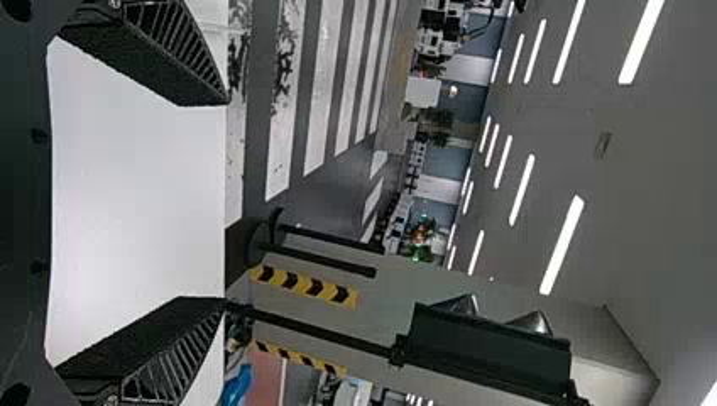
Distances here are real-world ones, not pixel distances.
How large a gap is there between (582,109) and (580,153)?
0.625 meters

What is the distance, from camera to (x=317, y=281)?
2.594 meters

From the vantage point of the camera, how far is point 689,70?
2.574m

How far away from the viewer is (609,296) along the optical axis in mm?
2895

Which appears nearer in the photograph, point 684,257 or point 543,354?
point 543,354

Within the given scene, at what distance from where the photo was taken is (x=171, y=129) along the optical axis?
496 mm

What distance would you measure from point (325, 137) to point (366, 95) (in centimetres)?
161.2

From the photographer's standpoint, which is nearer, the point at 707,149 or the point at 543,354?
the point at 543,354

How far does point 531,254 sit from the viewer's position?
16.330 feet

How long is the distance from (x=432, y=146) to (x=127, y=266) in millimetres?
14297

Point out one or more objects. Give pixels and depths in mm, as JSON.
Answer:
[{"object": "black pole", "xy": [313, 330], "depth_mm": 1758}, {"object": "white table", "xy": [136, 195], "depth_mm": 462}]

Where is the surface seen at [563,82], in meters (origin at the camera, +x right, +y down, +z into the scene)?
(2.985, -1.738, 5.297)

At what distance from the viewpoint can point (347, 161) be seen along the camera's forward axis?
16.068 feet

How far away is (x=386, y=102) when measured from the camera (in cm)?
655.6

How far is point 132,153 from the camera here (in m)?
0.444

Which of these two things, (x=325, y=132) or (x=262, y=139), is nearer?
(x=262, y=139)

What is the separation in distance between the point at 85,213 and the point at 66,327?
13.2cm

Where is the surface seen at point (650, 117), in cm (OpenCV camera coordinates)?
(233.2, -67.1, 290.6)
